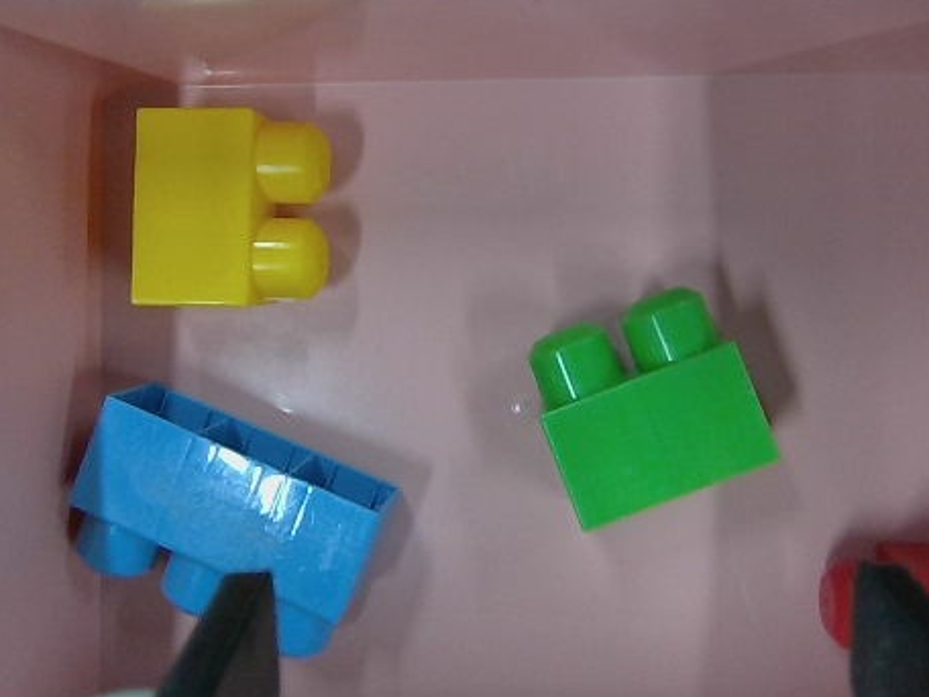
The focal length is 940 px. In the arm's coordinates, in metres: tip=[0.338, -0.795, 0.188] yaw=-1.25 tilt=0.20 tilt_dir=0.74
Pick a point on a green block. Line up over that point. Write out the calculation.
Green block: pixel (636, 441)
Spot straight below the gripper: (567, 479)
Error right in the image: about 0.021 m
Error up in the image: about 0.011 m
Image right, in the arm's axes = (cos(yaw), sin(yaw)) = (cos(-1.25), sin(-1.25)) = (0.315, -0.949)
Image up, in the arm's axes = (-sin(yaw), cos(yaw)) = (0.949, 0.315)
Move = error right * image right + error up * image up = 0.021 * (0.315, -0.949) + 0.011 * (0.949, 0.315) = (0.017, -0.016) m
Target = tip + move = (0.338, -0.795) + (0.017, -0.016) = (0.355, -0.811) m
Distance to move = sqrt(0.017^2 + (-0.016)^2) = 0.023 m
Lined up before the move (within 0.02 m)? 0.023 >= 0.02, so no
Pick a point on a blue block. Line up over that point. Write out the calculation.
Blue block: pixel (180, 479)
Spot straight below the gripper: (567, 479)
Error right in the image: about -0.119 m
Error up in the image: about 0.000 m
Image right, in the arm's axes = (cos(yaw), sin(yaw)) = (cos(-1.25), sin(-1.25)) = (0.315, -0.949)
Image up, in the arm's axes = (-sin(yaw), cos(yaw)) = (0.949, 0.315)
Move = error right * image right + error up * image up = -0.119 * (0.315, -0.949) + 0.000 * (0.949, 0.315) = (-0.037, 0.113) m
Target = tip + move = (0.338, -0.795) + (-0.037, 0.113) = (0.301, -0.682) m
Distance to move = sqrt((-0.037)^2 + 0.113^2) = 0.119 m
Lined up before the move (within 0.02 m)? 0.119 >= 0.02, so no
